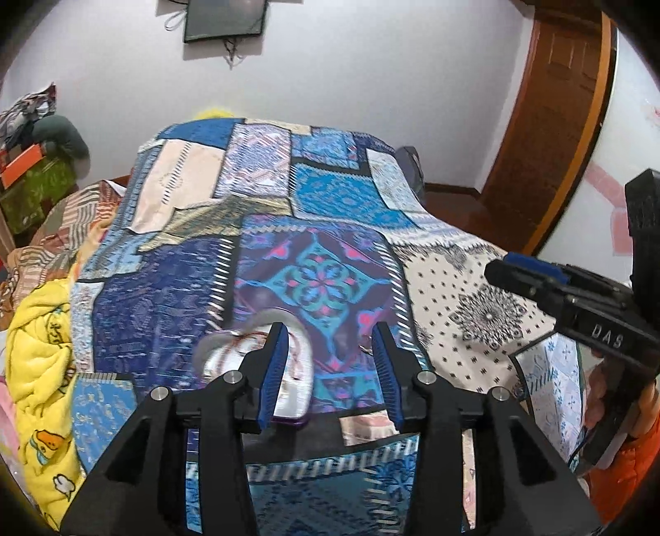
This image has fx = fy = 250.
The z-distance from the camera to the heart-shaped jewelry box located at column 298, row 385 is 17 cm.
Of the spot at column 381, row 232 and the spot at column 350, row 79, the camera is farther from the spot at column 350, row 79.
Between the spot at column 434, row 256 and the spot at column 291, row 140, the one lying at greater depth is the spot at column 291, row 140.
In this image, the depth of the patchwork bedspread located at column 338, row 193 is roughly 58 cm.
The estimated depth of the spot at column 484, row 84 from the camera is 125 cm.
